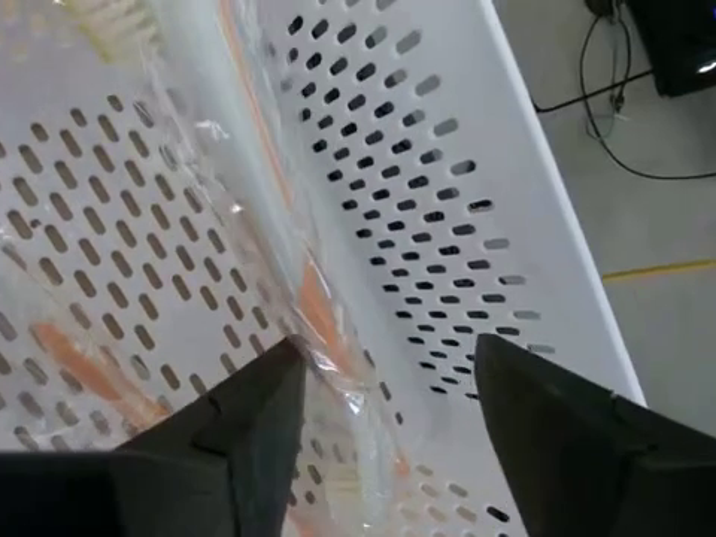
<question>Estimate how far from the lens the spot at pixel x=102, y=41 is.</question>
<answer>0.139 meters.</answer>
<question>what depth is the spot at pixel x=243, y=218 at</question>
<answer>About 0.158 meters from the camera.</answer>
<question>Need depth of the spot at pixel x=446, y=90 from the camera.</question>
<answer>I'd estimate 0.111 meters.</answer>
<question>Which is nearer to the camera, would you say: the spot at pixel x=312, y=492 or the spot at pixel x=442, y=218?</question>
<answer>The spot at pixel x=442, y=218 is in front.</answer>
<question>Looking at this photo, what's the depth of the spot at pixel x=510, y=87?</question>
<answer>Roughly 0.101 meters.</answer>
